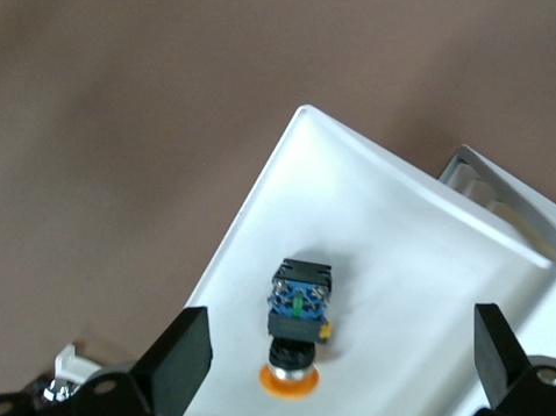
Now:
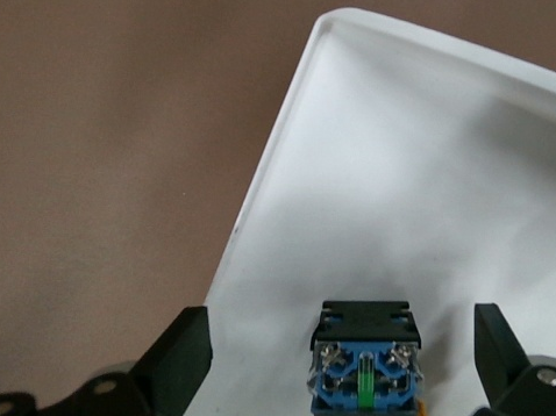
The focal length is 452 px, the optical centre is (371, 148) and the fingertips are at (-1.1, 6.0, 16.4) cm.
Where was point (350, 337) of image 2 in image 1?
[293, 279]
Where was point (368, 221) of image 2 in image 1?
[315, 216]
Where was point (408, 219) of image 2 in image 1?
[338, 222]
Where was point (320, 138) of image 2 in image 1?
[294, 168]
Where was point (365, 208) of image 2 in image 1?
[314, 209]
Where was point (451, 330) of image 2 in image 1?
[355, 285]
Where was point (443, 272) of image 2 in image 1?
[354, 253]
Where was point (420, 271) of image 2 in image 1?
[341, 250]
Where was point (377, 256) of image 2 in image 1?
[317, 239]
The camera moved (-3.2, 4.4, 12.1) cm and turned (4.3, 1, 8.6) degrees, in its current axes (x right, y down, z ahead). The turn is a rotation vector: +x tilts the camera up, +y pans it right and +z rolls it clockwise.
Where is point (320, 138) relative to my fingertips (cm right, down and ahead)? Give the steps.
Match in image 1: (294, 168)
Lens distortion: small
Without the rotation = (294, 168) rotated by (-4.3, -1, -8.6) degrees = (292, 214)
Disparity in y = 214 − 138 = 76 px
Pixels from centre = 214 − 148 = 66 px
Depth = (focal length × move down − pixels from centre × move ahead) ÷ disparity = (452 × 4.4 − 66 × 12.1) ÷ 76 = (1988.8 − 798.6) ÷ 76 = 1190.2 ÷ 76 = 15.7 cm
Right of the camera = (x − centre x) × depth ÷ focal length = (320 − 371) × 15.7 ÷ 452 = -1.8 cm
Down from the camera = (y − centre y) × depth ÷ focal length = (138 − 148) × 15.7 ÷ 452 = -0.3 cm
Offset = (right, down, depth) − fingertips = (-1.8, -0.3, 15.7) − (-1.1, 6.0, 16.4) = (-0.7, -6.3, -0.7) cm
If I closed now, would that point be between the fingertips? no
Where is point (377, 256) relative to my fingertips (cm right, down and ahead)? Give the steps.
Match in image 1: (317, 239)
Lens distortion: small
Without the rotation = (317, 239) rotated by (-4.3, -1, -8.6) degrees = (325, 283)
Disparity in x = 325 − 377 = -52 px
Pixels from centre = 325 − 371 = -46 px
Depth = (focal length × move right − pixels from centre × move ahead) ÷ disparity = (452 × (-3.2) − (-46) × 12.1) ÷ (-52) = (-1446.4 − (-556.6)) ÷ (-52) = -889.8 ÷ (-52) = 17.1 cm
Right of the camera = (x − centre x) × depth ÷ focal length = (377 − 371) × 17.1 ÷ 452 = 0.2 cm
Down from the camera = (y − centre y) × depth ÷ focal length = (256 − 148) × 17.1 ÷ 452 = 4.1 cm
Offset = (right, down, depth) − fingertips = (0.2, 4.1, 17.1) − (-1.1, 6.0, 16.4) = (1.3, -1.9, 0.7) cm
If I closed now, would that point be between the fingertips? maybe
